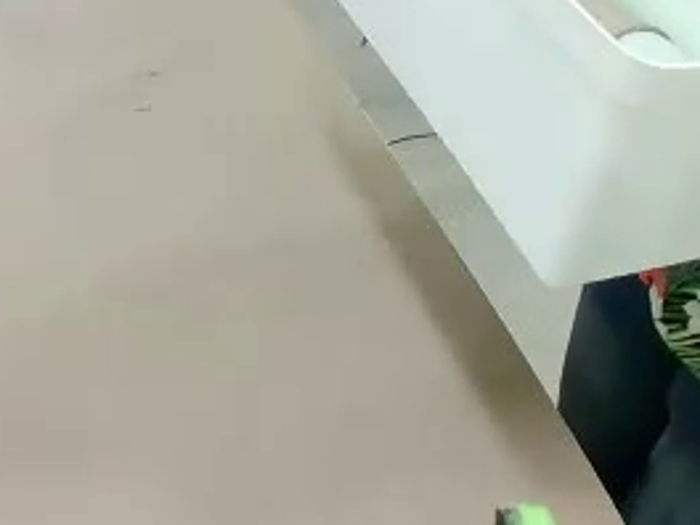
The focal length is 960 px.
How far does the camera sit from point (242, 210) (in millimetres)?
725

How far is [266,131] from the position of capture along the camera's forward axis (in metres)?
0.807

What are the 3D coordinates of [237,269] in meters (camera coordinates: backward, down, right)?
(-0.675, 0.005, -0.080)

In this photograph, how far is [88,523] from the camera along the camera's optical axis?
50.8 cm

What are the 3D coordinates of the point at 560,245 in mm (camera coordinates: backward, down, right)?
(-453, -8, 102)

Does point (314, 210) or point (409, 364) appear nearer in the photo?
point (409, 364)

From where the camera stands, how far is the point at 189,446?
1.826 feet

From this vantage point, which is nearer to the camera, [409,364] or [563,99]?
[563,99]

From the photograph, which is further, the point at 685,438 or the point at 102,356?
the point at 685,438

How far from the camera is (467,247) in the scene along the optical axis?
2.095 metres

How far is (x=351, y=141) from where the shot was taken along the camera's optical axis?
80.8 centimetres

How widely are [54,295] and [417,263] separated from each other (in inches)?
10.40

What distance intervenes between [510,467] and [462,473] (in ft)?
0.102

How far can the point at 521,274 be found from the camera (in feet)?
6.751

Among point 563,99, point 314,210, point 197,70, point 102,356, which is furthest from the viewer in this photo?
point 197,70

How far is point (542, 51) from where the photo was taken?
0.426 m

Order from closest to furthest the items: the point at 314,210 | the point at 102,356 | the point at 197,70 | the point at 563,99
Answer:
the point at 563,99 → the point at 102,356 → the point at 314,210 → the point at 197,70

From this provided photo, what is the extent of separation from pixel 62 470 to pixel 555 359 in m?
1.485

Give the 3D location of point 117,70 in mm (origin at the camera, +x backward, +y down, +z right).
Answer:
(-850, -179, -213)

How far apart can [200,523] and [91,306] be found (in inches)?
7.35

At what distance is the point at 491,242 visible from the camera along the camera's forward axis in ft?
6.970

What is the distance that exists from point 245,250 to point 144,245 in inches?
2.91

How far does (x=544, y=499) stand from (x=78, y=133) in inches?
18.83
